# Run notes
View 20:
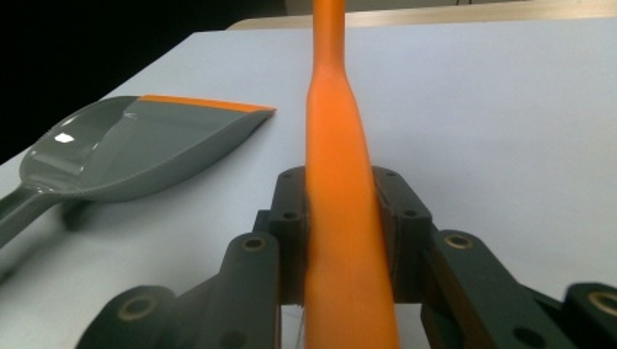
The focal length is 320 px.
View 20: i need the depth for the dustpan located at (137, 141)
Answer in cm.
It's roughly 28.2 centimeters from the lens.
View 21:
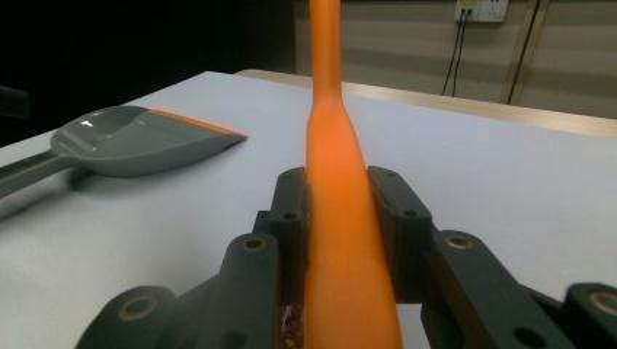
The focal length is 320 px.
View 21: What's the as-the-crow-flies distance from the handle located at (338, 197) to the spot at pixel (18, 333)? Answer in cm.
About 20.7 centimeters.
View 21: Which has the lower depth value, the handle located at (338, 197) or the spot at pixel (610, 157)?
The handle located at (338, 197), by the look of it.
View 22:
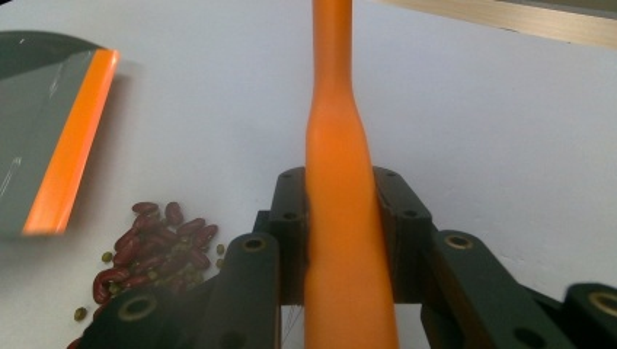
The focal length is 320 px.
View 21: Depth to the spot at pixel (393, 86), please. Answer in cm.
148.1 centimeters.
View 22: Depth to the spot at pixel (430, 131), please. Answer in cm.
Somewhere near 21.2 centimeters.
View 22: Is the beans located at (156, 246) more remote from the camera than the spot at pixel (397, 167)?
nope
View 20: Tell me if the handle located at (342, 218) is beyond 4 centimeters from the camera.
yep
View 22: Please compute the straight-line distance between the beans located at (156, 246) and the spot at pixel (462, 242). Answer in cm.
Roughly 15.1 centimeters.
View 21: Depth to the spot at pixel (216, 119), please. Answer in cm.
The spot at pixel (216, 119) sits about 40.5 centimeters away.
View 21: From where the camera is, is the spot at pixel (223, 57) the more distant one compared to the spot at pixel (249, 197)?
yep
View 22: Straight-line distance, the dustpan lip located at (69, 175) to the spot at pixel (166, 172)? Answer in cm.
I'd say 5.2 centimeters.
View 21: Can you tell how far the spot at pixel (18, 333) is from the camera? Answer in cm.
17.6 centimeters from the camera.
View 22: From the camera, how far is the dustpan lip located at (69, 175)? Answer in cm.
Roughly 18.0 centimeters.
